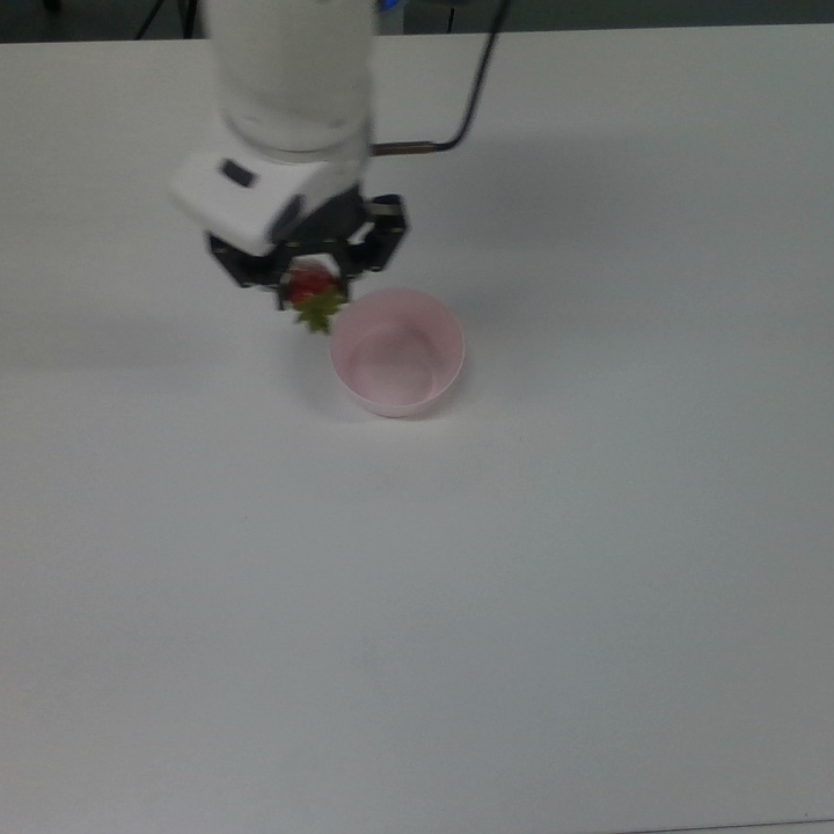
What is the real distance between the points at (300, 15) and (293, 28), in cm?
0.8
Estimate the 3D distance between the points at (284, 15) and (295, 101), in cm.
5.9
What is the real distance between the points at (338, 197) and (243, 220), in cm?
8.0
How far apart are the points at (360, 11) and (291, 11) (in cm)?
3.6
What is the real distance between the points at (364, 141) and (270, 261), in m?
0.158
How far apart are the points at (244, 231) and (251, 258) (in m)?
0.169
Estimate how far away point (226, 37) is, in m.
0.514
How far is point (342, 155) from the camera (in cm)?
58.3
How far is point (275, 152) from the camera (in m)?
0.572
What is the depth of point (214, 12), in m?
0.515
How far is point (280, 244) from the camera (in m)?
0.697
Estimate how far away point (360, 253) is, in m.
0.749
